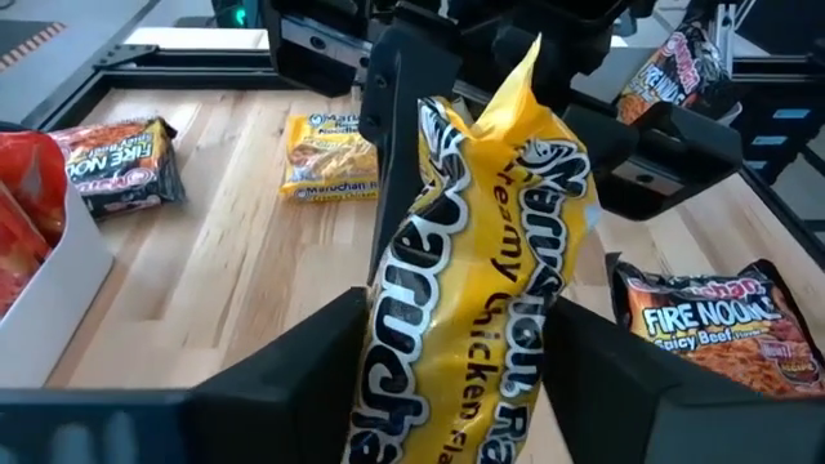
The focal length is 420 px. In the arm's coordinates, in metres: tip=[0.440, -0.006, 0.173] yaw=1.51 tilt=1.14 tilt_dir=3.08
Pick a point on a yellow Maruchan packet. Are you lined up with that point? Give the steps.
Yellow Maruchan packet: at (473, 275)
Going straight down, the gripper lands at: (453, 308)
Offset right in the image ≈ 0.001 m
Offset up in the image ≈ -0.013 m, ignoring height (the point only appears above the landing spot because of the viewpoint)
Image right, in the arm's axes = (cos(yaw), sin(yaw)) = (cos(1.51), sin(1.51)) = (0.061, 0.998)
Image up, in the arm's axes = (-sin(yaw), cos(yaw)) = (-0.998, 0.061)
Move = offset right × image right + offset up × image up = 0.001 × (0.061, 0.998) + (-0.013) × (-0.998, 0.061) = (0.013, 0.000) m
New position = tip + move = (0.440, -0.006) + (0.013, 0.000) = (0.453, -0.006) m
Distance to move = √(0.013² + 0.000²) = 0.013 m
Lined up (within 0.02 m)? 0.013 < 0.02, so yes
